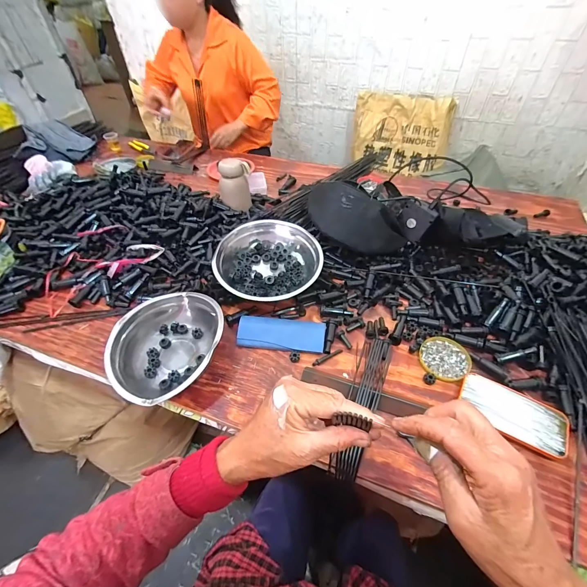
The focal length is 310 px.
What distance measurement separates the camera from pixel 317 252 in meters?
0.64

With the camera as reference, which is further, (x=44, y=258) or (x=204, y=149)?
(x=204, y=149)

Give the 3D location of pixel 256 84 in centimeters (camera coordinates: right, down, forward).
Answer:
(-15.5, -88.6, 129.9)

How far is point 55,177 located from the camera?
97.7 cm

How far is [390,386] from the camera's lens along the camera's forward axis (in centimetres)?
52.1

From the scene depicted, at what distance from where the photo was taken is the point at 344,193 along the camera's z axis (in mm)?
677

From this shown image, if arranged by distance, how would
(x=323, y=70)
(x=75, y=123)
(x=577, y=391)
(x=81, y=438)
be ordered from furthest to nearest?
(x=323, y=70) → (x=75, y=123) → (x=81, y=438) → (x=577, y=391)

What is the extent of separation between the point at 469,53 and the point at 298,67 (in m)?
0.82

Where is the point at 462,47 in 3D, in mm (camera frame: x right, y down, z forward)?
(746, -1090, 1357)

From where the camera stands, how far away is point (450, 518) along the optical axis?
0.23 meters

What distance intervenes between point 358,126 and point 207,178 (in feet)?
3.09

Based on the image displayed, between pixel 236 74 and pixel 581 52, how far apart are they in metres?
1.40

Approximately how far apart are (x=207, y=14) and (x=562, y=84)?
150.5 cm

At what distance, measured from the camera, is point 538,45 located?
4.153 ft

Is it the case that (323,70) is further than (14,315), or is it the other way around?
(323,70)

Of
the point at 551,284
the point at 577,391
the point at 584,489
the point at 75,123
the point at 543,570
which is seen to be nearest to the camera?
the point at 543,570

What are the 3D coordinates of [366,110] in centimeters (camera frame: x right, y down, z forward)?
(36.6, -91.1, 153.1)

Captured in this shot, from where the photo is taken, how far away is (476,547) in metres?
0.21

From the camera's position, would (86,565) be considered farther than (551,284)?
No

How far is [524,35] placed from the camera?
4.146ft

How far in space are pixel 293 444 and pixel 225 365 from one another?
1.024 feet

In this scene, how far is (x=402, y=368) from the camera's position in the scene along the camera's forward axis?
54.3cm

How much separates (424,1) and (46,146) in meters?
1.61
